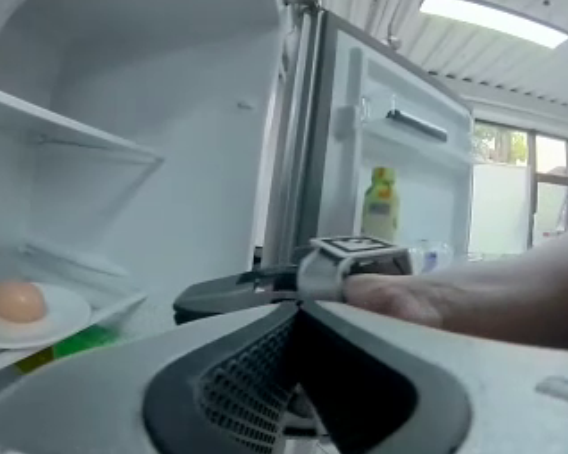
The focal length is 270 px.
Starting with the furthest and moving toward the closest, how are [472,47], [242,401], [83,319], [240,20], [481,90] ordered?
[481,90], [472,47], [240,20], [83,319], [242,401]

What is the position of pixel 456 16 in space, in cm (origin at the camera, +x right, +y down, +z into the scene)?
(109.0, -128.7, 116.9)

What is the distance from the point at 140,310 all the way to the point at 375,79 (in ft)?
1.684

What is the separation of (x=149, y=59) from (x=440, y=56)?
2.935 meters

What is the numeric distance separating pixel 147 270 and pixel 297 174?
0.840 feet

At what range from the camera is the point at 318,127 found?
338mm

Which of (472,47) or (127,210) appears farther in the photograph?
(472,47)

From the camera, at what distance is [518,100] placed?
2384 millimetres

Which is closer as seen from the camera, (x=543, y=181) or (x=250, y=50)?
(x=250, y=50)

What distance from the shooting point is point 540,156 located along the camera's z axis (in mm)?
2604

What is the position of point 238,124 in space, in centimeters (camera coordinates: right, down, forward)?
(-6.4, -13.9, 34.9)

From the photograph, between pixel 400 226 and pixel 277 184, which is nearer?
pixel 277 184

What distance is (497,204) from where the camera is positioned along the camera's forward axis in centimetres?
275.6

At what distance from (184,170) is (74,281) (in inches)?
10.42

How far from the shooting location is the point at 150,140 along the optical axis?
35.8cm

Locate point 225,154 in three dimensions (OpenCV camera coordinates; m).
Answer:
(-0.080, -0.097, 0.355)

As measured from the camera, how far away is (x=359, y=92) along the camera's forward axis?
338mm

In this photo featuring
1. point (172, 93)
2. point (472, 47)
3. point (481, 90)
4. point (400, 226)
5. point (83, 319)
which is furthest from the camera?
point (481, 90)

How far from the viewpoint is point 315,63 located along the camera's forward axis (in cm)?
33.0

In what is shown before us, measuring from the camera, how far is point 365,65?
13.34 inches

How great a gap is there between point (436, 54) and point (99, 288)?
311.9cm

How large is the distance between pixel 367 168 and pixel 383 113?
0.290ft

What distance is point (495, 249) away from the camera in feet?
9.225
